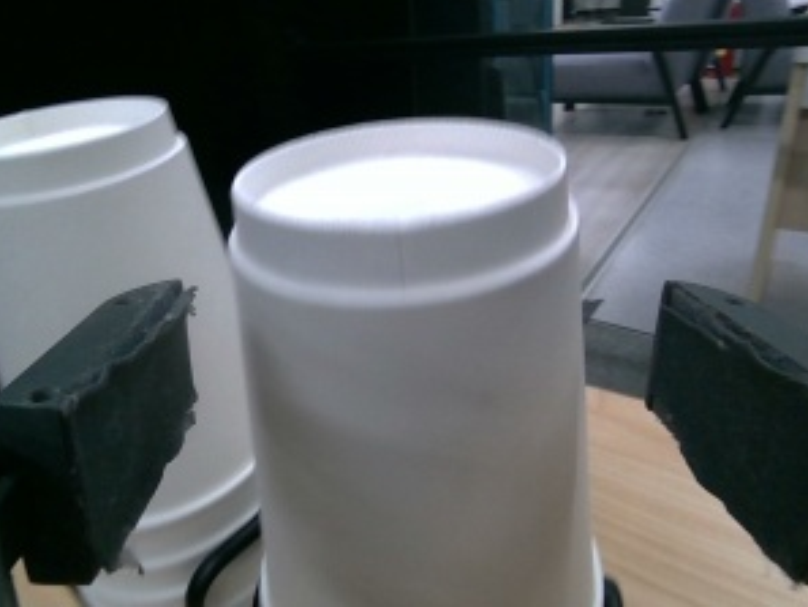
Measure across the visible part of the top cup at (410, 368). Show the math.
Real span ≈ 6.3 cm
Endpoints: (249, 380), (583, 357)
Span in the image = √((583 − 249)² + (380 − 357)²) = 335 px
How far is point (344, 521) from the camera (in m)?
0.106
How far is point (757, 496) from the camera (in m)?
0.073
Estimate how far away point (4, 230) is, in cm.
14.2
